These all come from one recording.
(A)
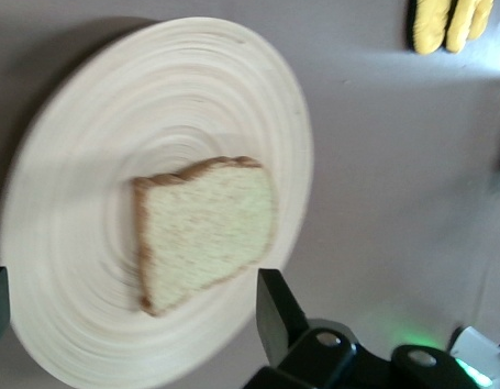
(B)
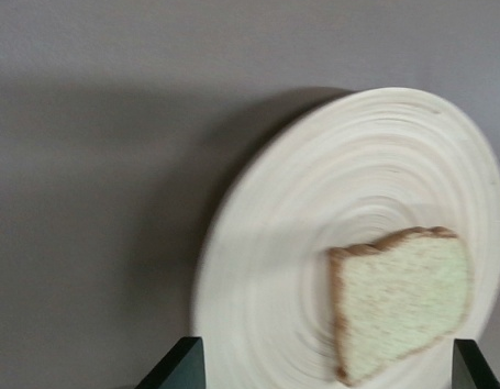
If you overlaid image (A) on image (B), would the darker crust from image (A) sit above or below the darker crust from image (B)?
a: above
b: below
a
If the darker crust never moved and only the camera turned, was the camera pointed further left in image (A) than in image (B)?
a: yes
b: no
b
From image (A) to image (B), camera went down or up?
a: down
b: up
b
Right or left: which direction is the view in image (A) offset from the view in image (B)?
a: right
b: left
a
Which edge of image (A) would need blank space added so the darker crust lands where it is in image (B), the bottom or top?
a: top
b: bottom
a
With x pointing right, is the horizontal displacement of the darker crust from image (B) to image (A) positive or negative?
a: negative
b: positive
a
